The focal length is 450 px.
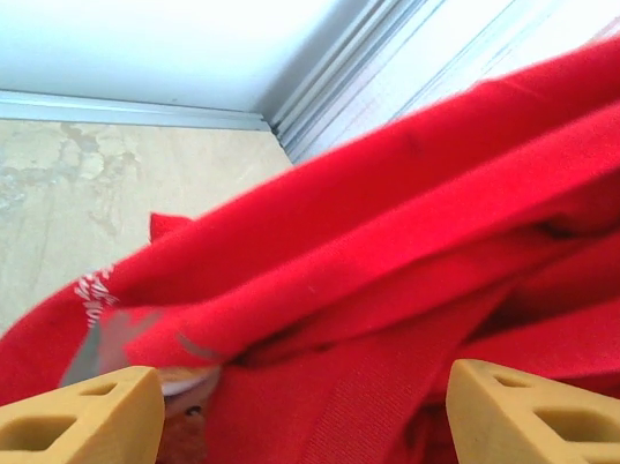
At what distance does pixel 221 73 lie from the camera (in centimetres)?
71.0

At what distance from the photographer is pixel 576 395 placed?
7.5 cm

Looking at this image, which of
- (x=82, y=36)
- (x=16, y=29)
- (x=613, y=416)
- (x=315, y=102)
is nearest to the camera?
(x=613, y=416)

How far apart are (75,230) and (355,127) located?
18.41 inches

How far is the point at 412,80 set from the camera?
67.0cm

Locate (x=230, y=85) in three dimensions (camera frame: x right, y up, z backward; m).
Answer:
(-0.134, 0.246, -0.747)

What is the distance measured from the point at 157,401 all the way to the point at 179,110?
61.0 centimetres

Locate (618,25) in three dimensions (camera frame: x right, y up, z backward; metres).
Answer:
(0.356, 0.238, -0.516)

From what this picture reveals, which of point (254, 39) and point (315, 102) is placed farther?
point (315, 102)

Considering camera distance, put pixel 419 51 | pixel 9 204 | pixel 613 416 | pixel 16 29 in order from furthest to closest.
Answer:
pixel 419 51 > pixel 16 29 > pixel 9 204 > pixel 613 416

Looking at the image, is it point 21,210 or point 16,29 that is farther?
point 16,29

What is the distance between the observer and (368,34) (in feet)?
2.259

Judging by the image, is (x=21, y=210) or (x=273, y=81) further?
(x=273, y=81)

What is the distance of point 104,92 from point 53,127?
0.156 meters

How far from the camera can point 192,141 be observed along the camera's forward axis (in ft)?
1.997

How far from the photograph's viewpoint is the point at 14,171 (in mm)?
416

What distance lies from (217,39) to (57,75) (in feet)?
0.731

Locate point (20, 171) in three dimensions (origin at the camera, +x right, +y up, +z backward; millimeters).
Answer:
(-278, 58, -420)

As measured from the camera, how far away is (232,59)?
69.4cm

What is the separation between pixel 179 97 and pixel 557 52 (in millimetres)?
536

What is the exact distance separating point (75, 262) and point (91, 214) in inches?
2.38

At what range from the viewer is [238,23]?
2.080ft

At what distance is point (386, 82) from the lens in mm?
696
